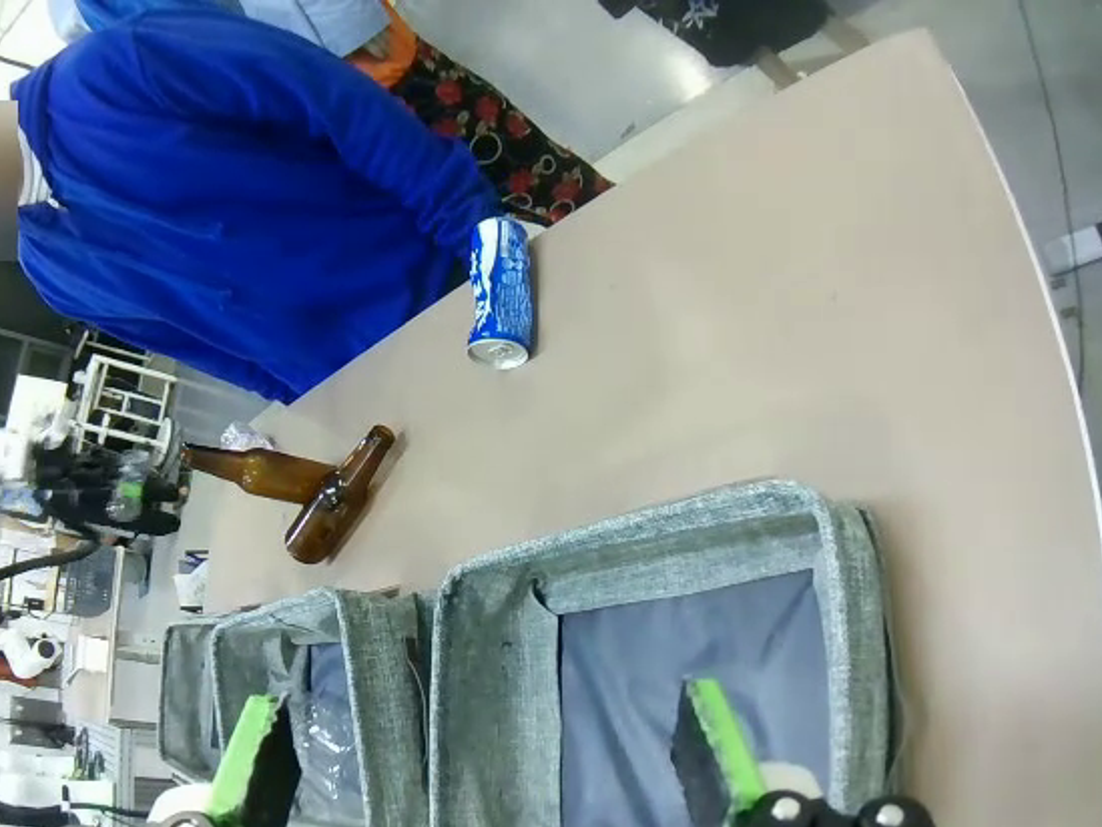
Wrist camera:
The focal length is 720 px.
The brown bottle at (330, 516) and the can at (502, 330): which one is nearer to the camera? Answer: the can
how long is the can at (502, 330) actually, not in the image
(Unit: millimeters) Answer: ~134 millimeters
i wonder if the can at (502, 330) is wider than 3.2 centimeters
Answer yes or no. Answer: yes
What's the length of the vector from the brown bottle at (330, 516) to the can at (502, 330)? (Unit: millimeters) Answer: ~309 millimeters
